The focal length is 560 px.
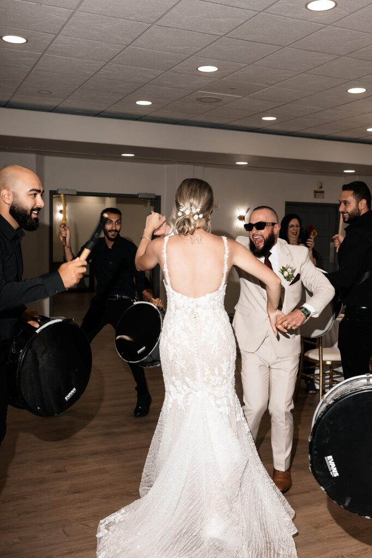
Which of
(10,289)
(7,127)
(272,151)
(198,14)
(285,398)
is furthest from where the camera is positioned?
(272,151)

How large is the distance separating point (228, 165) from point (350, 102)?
4.45 m

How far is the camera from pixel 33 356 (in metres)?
2.91

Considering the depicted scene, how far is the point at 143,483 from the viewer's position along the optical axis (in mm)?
3221

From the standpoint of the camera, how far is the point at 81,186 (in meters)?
10.2

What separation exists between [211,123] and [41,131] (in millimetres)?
2517

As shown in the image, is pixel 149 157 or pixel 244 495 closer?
pixel 244 495

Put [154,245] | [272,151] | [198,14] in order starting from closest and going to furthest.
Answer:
[154,245], [198,14], [272,151]

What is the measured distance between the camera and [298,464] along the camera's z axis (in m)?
4.10

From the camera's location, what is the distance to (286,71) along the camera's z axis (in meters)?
5.66

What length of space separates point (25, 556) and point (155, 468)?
2.59ft

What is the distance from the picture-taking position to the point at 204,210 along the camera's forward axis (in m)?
2.85

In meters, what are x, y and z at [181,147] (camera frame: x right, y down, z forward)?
(-0.06, -2.00, 8.45)

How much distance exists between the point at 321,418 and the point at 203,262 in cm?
94

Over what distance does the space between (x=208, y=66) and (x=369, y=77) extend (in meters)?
1.76

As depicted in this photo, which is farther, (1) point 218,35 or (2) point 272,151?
(2) point 272,151

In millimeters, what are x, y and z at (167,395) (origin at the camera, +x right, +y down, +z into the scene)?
(-102, 629, 3000)

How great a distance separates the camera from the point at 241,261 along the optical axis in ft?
9.52

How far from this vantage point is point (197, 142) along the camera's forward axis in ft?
28.0

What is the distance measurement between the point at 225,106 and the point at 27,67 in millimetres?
2642

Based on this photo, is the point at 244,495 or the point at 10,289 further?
the point at 244,495

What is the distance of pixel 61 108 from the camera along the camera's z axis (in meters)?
7.50

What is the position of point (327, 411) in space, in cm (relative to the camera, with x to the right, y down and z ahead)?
(62, 58, 242)
